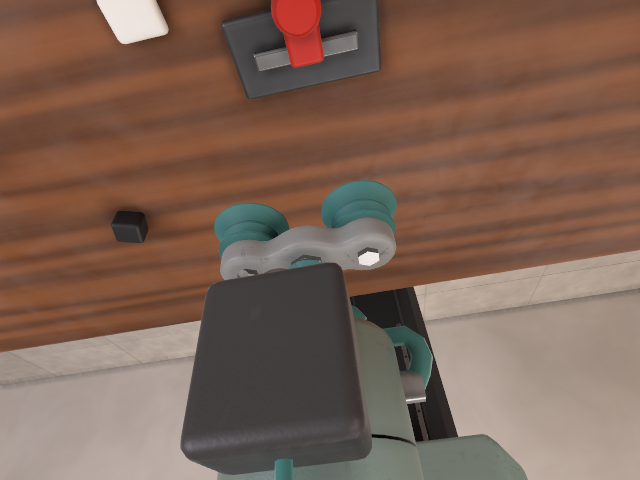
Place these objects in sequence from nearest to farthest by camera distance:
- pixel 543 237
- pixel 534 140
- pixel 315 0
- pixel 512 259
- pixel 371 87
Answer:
pixel 315 0 < pixel 371 87 < pixel 534 140 < pixel 543 237 < pixel 512 259

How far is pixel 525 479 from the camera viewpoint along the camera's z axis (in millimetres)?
514

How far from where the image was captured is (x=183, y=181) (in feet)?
1.038

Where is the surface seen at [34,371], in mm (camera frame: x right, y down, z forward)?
(-1823, 840, 2233)

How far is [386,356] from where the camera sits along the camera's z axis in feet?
0.313

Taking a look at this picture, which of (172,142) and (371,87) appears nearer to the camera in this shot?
(371,87)

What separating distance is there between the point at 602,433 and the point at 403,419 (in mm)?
2121

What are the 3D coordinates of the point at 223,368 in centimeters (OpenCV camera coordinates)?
(-1.8, 2.4, 6.5)

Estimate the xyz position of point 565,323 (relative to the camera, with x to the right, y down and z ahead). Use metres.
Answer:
(1.353, 0.460, 1.927)

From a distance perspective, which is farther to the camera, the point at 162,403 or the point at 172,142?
the point at 162,403

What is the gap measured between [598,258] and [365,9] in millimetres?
2045

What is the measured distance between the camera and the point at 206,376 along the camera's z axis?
0.212 ft

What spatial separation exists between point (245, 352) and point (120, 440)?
2450 mm

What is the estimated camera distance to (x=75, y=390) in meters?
2.214

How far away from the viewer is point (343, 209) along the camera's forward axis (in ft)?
0.459

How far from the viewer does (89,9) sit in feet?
0.708

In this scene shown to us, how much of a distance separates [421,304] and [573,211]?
1.639 m

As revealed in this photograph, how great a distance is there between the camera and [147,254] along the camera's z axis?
386 millimetres

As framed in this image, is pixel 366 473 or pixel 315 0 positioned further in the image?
pixel 315 0

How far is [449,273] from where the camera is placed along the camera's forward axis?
0.452 metres

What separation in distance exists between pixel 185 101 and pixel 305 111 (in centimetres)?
9.0

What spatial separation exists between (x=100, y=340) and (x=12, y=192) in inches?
80.50

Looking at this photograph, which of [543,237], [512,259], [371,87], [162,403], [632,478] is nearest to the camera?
[371,87]
